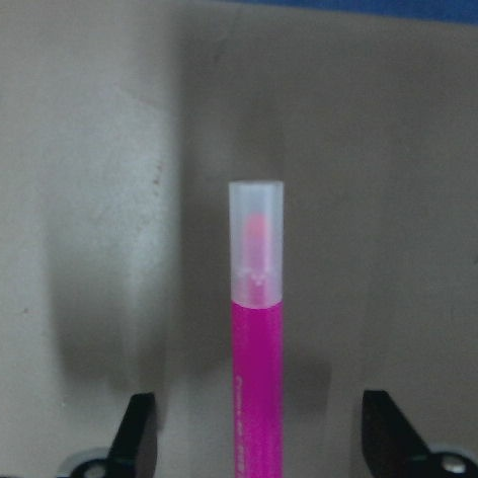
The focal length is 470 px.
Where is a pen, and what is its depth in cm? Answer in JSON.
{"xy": [256, 354], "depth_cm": 14.0}
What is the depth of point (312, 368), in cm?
15.4
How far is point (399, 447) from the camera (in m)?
0.120
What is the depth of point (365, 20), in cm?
13.1
